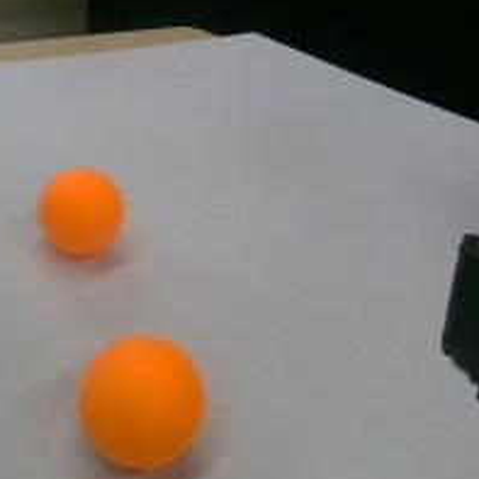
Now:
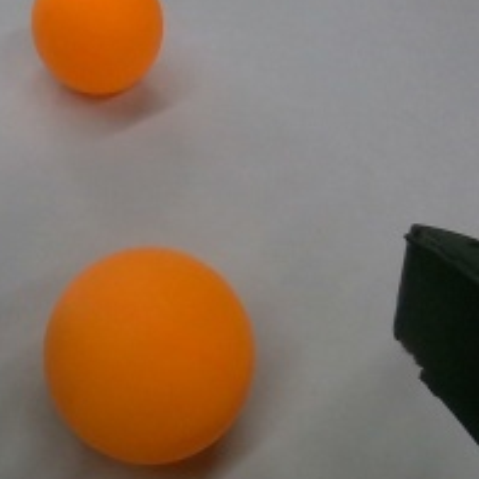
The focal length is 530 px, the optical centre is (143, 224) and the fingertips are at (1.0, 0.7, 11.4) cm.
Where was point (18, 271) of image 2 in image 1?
[36, 370]
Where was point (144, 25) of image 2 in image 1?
[113, 208]
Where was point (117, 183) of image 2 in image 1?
[99, 312]
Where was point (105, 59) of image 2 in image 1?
[89, 230]
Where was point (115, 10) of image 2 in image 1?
[94, 199]
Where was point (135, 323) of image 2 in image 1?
[136, 371]
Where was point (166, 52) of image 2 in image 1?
[128, 228]
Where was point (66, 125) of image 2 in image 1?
[56, 274]
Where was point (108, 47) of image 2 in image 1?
[91, 223]
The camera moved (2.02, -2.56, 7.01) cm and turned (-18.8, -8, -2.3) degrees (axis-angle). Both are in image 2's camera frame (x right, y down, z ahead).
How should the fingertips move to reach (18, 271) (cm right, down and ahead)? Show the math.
Match in image 1: (36, 370)
Lens distortion: small
With the camera's turn undone = (36, 370) rotated by (18.8, 8, 2.3) degrees = (112, 189)
Shift in x = 112 - 18 = 94 px
Pixels from centre = 112 - 143 = -31 px
Depth = (focal length × move right - pixels from centre × move ahead) / shift = (530 × 2.02 - (-31) × 7.01) / 94 = (1070.6 - (-217.31)) / 94 = 1287.91 / 94 = 13.7 cm
Right of the camera = (x - centre x) × depth / focal length = (18 - 143) × 13.7 / 530 = -3.2 cm
Down from the camera = (y - centre y) × depth / focal length = (271 - 224) × 13.7 / 530 = 1.2 cm
From the fingertips = (right, down, depth) - fingertips = (-3.2, 1.2, 13.7) - (1.0, 0.7, 11.4) = (-4.2, 0.5, 2.3) cm
Would the fingertips close on that exact spot? no
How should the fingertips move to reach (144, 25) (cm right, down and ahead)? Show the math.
Match in image 1: (113, 208)
Lens distortion: small
With the camera's turn undone = (113, 208) rotated by (18.8, 8, 2.3) degrees = (193, 25)
Shift in x = 193 - 144 = 49 px
Pixels from centre = 193 - 143 = 50 px
Depth = (focal length × move right - pixels from centre × move ahead) / shift = (530 × 2.02 - 50 × 7.01) / 49 = (1070.6 - 350.5) / 49 = 720.1 / 49 = 14.7 cm
Right of the camera = (x - centre x) × depth / focal length = (144 - 143) × 14.7 / 530 = 0.0 cm
Down from the camera = (y - centre y) × depth / focal length = (25 - 224) × 14.7 / 530 = -5.5 cm
From the fingertips = (right, down, depth) - fingertips = (0.0, -5.5, 14.7) - (1.0, 0.7, 11.4) = (-1.0, -6.2, 3.3) cm
Would the fingertips close on that exact spot? no
